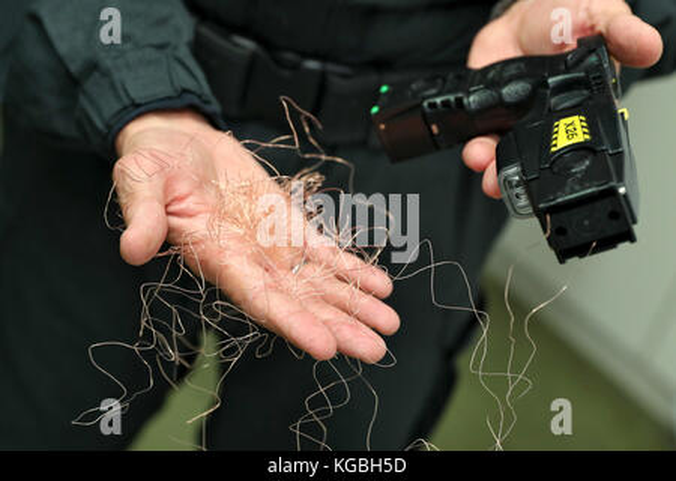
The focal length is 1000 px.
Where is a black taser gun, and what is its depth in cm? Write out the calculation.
Pixel: (534, 142)
Edge pixels: (380, 87), (636, 187)
Apparent span = √((636 - 380)² + (187 - 87)²) = 275 px
Physical span ≈ 15.5 cm
Depth = focal length · physical span / apparent span = 1000 · 15.5 / 275 = 56.4 cm
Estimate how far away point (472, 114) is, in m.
0.62
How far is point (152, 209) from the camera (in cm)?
55.0
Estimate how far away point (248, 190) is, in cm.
63.0
